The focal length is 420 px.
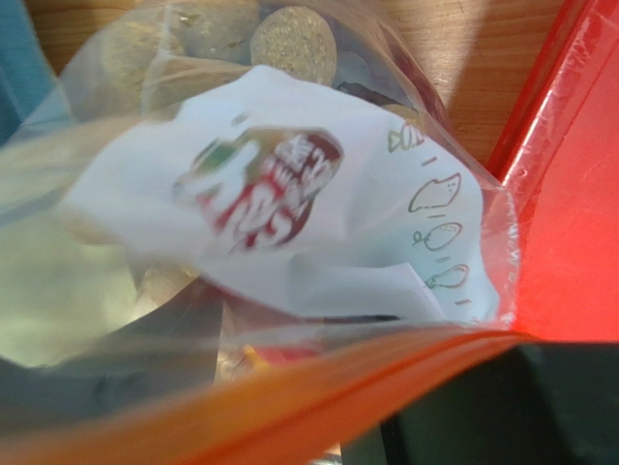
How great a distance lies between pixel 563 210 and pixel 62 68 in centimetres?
29.7

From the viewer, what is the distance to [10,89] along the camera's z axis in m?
0.175

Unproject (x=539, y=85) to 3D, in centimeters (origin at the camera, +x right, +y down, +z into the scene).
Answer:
(10.7, -6.9, 20.3)

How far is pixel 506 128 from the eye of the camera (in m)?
0.219

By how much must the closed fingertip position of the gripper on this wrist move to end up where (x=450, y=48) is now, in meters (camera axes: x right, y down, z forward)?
(0.081, -0.105, 0.058)

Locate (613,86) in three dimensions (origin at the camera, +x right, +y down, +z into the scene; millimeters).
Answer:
(138, -67, 201)

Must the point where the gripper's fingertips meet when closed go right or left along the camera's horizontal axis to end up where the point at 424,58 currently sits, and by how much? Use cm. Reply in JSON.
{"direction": "right", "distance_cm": 7.0}

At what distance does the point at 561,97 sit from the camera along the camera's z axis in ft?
0.669

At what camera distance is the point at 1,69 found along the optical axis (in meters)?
0.171

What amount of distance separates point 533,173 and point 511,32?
0.070 metres

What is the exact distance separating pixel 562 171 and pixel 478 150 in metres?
0.042

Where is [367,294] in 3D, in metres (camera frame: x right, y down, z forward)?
(0.013, 0.014, 0.097)

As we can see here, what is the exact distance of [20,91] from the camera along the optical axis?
0.582ft

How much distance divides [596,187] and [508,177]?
4.4 cm

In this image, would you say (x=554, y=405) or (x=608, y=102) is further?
(x=608, y=102)

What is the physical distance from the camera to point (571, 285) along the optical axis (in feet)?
0.825

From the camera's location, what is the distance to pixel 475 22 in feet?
0.656

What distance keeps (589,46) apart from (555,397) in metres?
0.213

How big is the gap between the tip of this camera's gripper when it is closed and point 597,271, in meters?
0.198

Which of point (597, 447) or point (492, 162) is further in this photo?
point (492, 162)

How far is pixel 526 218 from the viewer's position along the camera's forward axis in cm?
23.7

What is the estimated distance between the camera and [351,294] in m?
0.097

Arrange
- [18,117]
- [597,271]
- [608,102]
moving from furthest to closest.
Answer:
[597,271]
[608,102]
[18,117]

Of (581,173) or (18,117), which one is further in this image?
(581,173)

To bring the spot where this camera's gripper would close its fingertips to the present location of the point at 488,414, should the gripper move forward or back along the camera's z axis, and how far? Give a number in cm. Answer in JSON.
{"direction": "back", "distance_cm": 10.7}

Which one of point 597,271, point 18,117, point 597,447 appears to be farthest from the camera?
point 597,271

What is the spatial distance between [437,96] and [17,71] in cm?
19.9
